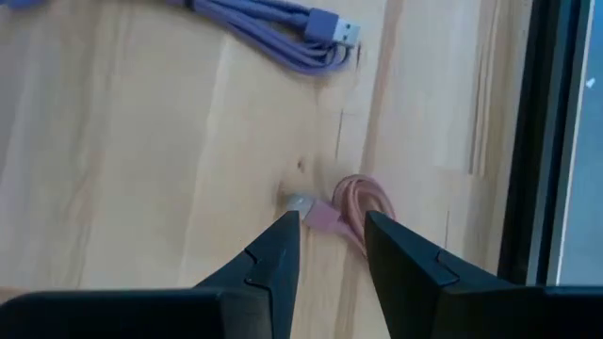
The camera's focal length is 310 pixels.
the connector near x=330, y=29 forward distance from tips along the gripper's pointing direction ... 0.076 m
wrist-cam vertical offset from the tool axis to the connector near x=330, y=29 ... up by 0.069 m
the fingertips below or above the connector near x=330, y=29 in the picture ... below
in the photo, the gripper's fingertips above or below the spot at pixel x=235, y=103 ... below
